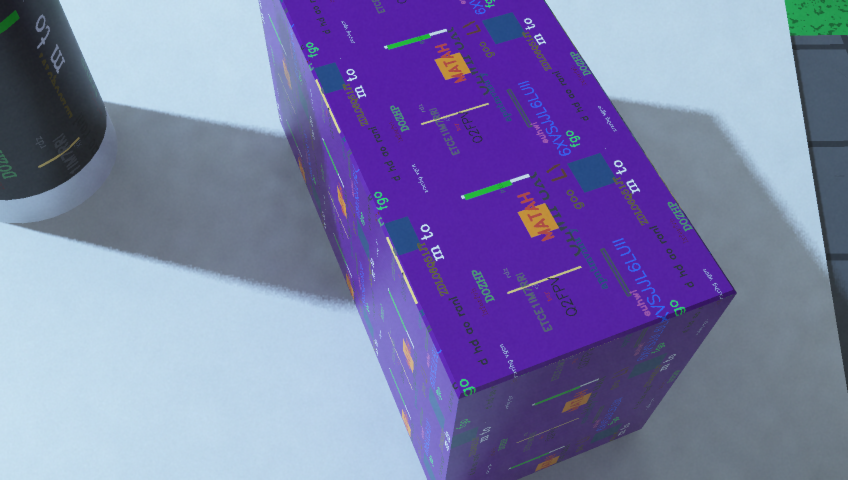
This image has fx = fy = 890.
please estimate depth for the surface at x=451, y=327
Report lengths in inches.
About 7.8 inches

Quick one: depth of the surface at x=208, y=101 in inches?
About 13.8 inches

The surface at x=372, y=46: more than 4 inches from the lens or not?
Yep

